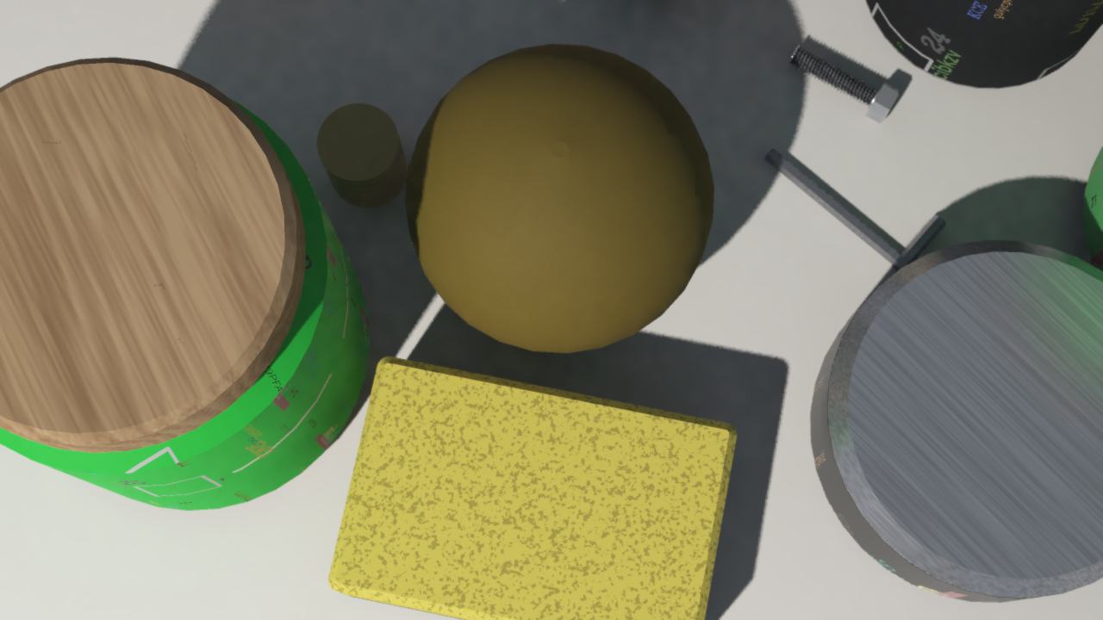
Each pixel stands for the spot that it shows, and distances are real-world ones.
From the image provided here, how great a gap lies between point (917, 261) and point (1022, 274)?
2.4cm

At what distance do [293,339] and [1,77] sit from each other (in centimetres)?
15.5

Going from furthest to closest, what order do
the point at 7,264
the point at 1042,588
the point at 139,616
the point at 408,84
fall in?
1. the point at 408,84
2. the point at 139,616
3. the point at 1042,588
4. the point at 7,264

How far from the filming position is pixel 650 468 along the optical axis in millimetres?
363

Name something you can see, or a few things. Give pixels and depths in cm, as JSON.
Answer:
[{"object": "hex key", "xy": [853, 220], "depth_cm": 40.3}, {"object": "can", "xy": [971, 423], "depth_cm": 35.9}]

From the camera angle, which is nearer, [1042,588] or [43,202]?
[43,202]

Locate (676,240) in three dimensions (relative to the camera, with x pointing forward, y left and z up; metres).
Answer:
(0.346, -0.028, 0.015)

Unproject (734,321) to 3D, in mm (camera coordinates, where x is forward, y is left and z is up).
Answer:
(401, -47, -3)

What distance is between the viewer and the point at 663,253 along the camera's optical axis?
345mm

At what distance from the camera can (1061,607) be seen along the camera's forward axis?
38.4 cm

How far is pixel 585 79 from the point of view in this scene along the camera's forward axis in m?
0.34

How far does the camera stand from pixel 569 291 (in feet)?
1.12

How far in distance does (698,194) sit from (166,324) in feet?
0.40

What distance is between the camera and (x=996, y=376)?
0.36 m

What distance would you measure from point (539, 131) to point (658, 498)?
91 mm

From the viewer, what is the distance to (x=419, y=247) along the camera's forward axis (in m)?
0.36

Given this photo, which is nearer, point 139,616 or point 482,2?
point 139,616

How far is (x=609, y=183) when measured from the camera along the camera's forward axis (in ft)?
1.10
